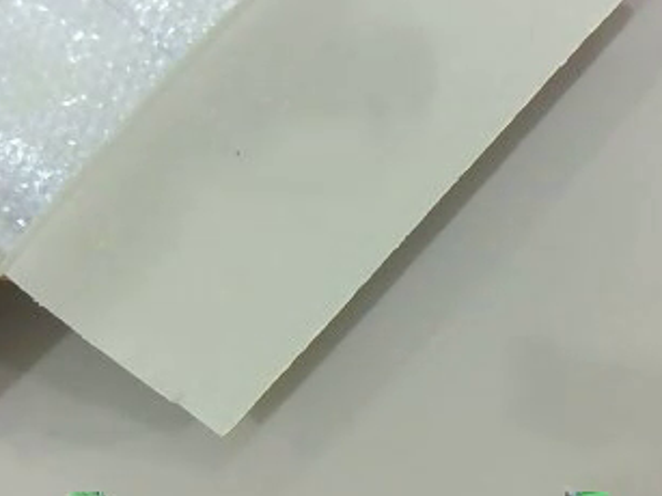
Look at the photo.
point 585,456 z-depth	37.3cm
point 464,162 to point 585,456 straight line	16.1cm
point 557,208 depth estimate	39.3cm
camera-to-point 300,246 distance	34.6cm
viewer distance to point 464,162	36.3cm
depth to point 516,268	38.9cm
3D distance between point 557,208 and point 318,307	13.7cm
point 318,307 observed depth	35.5cm
